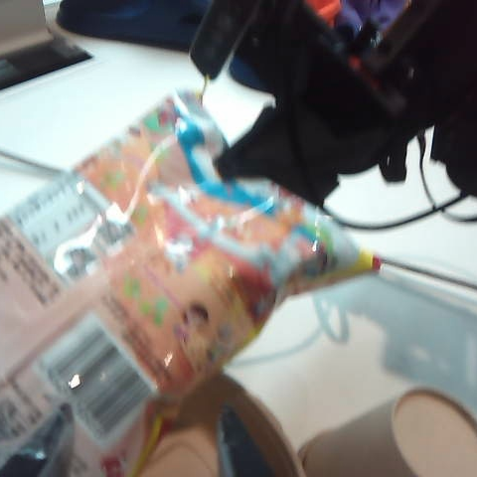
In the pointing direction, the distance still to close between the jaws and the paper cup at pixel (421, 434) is 0.086 metres.
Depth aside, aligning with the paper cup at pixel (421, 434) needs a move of 0.124 metres right and 0.113 metres down.
